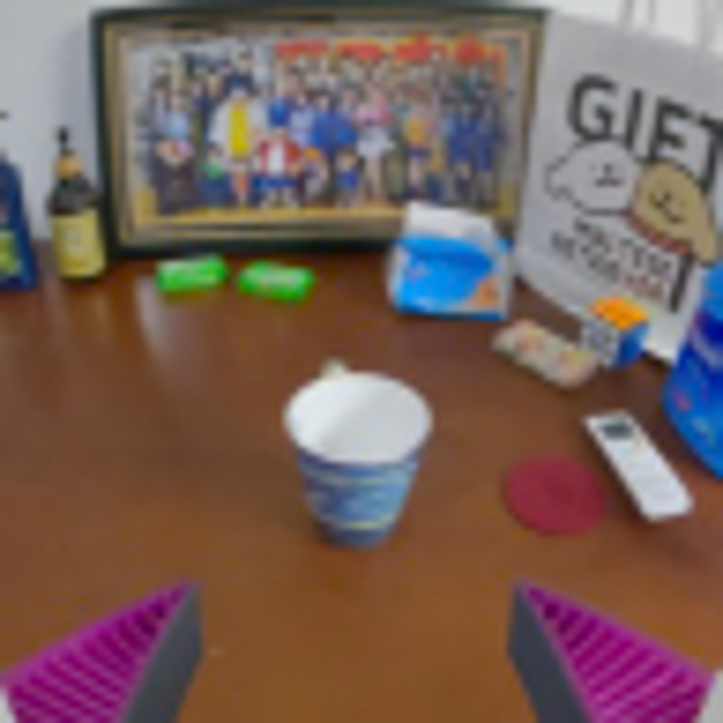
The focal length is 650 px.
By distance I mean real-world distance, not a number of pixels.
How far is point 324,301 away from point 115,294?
26.6 cm

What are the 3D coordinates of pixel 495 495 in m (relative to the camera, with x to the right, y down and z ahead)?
(0.112, 0.113, 0.530)

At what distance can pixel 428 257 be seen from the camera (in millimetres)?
735

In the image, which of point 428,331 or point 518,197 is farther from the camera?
point 518,197

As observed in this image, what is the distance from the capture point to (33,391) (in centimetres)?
61.9

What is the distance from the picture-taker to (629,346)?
67.2 cm

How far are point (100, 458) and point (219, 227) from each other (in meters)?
0.41

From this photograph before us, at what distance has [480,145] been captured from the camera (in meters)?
0.83

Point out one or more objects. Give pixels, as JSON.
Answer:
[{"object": "paper cup", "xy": [361, 450]}]

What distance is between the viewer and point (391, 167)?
83.7 centimetres

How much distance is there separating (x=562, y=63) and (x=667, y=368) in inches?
14.42

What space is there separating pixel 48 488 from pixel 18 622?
140 millimetres

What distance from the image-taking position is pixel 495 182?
2.810 ft

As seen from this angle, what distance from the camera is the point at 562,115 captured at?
26.80 inches

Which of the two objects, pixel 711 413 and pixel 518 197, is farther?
pixel 518 197

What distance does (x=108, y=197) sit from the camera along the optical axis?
0.80 meters

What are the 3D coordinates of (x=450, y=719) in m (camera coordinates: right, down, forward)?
(0.057, 0.228, 0.367)

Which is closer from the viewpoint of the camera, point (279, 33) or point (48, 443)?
point (48, 443)
